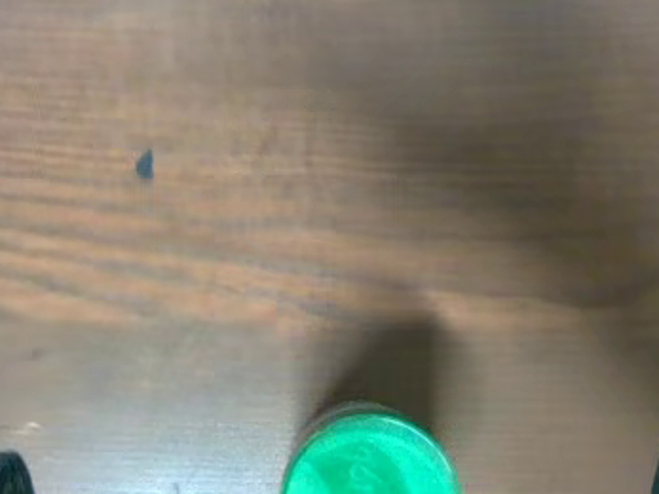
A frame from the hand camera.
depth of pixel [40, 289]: 0.307m
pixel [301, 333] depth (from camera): 0.304m
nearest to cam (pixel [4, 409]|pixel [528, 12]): pixel [4, 409]
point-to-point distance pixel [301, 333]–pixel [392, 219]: 0.074m
